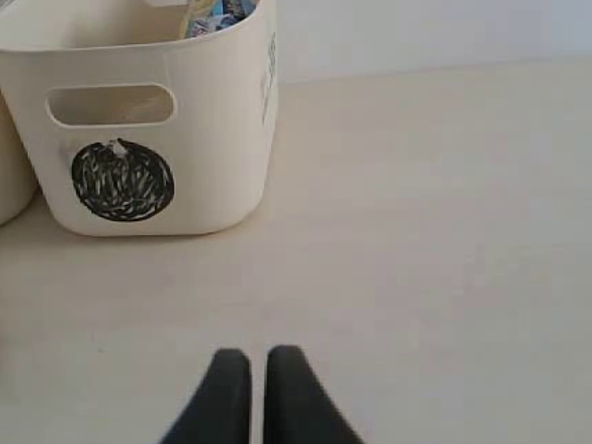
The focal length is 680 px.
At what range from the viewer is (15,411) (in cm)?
35.9

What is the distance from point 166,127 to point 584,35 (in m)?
0.45

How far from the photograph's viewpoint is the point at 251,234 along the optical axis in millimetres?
474

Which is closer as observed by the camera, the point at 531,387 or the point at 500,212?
the point at 531,387

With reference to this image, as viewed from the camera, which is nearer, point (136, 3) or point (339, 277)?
point (339, 277)

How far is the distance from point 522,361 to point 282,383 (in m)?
0.29

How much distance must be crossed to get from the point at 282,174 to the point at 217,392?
0.44 meters

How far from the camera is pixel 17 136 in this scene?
0.49m

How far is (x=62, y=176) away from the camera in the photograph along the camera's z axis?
448mm

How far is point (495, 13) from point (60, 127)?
1.405 feet

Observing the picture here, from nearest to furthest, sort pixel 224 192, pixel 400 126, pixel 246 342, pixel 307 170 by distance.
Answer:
pixel 246 342
pixel 224 192
pixel 307 170
pixel 400 126

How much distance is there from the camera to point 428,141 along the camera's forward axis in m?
0.56

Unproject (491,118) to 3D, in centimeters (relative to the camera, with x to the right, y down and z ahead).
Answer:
(16.5, -8.8, 58.6)

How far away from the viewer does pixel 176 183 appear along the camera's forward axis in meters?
0.44

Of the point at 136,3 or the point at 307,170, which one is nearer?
the point at 307,170

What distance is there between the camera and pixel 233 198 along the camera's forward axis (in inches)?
18.21

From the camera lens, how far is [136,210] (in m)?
0.46

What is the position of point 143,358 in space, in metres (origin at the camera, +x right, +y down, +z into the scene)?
(-0.086, 0.077, 0.383)

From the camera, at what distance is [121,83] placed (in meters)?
0.39

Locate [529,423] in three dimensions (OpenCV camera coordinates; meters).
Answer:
(0.109, 0.095, 0.330)

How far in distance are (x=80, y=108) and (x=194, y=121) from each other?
0.271 feet

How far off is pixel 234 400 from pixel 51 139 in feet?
1.22

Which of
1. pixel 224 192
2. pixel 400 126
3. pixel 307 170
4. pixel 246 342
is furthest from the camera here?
pixel 400 126
